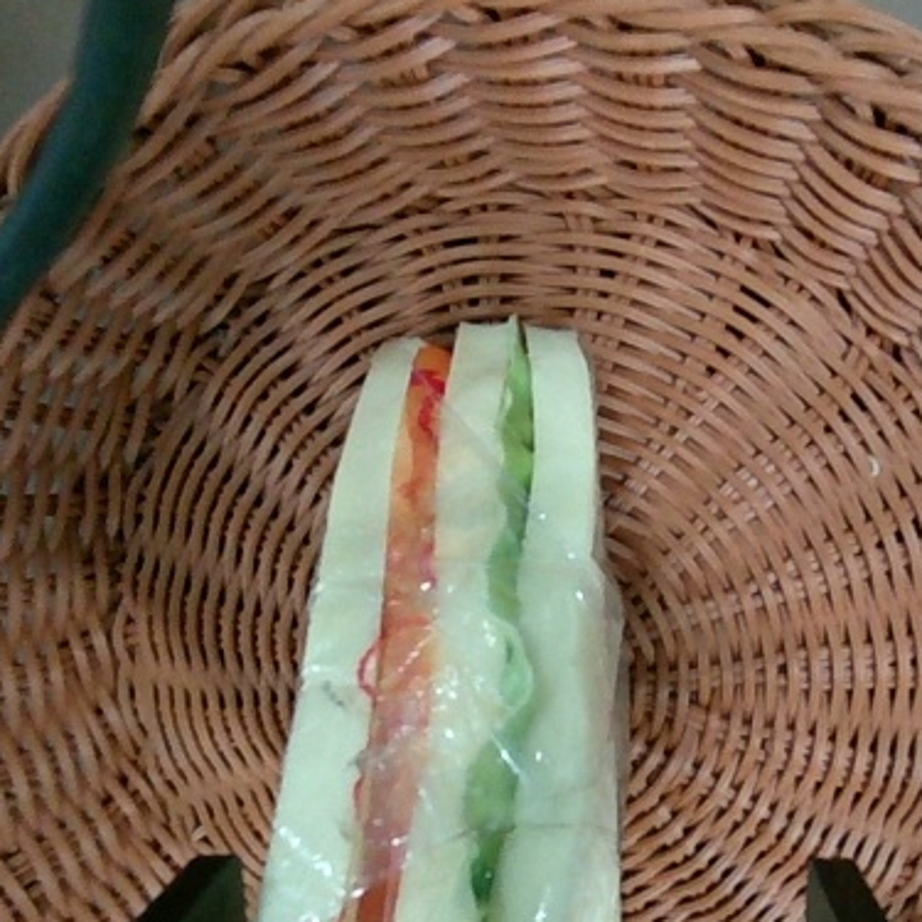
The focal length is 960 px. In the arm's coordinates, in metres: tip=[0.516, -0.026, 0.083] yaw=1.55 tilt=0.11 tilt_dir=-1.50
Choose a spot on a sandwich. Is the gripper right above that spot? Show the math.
Sandwich: at (456, 778)
Going straight down, the gripper lands at: (533, 871)
Error right in the picture ≈ -0.007 m
Error up in the picture ≈ 0.024 m
Picture right, in the arm's axes = (cos(yaw), sin(yaw)) = (cos(1.55), sin(1.55)) = (0.021, 1.000)
Picture up, in the arm's axes = (-sin(yaw), cos(yaw)) = (-1.000, 0.021)
Move = error right · picture right + error up · picture up = -0.007 · (0.021, 1.000) + 0.024 · (-1.000, 0.021) = (-0.024, -0.006) m
New position = tip + move = (0.516, -0.026) + (-0.024, -0.006) = (0.492, -0.032) m
Distance to move = √((-0.024)² + (-0.006)²) = 0.025 m
Lined up (within 0.02 m)? 0.025 ≥ 0.02, so no
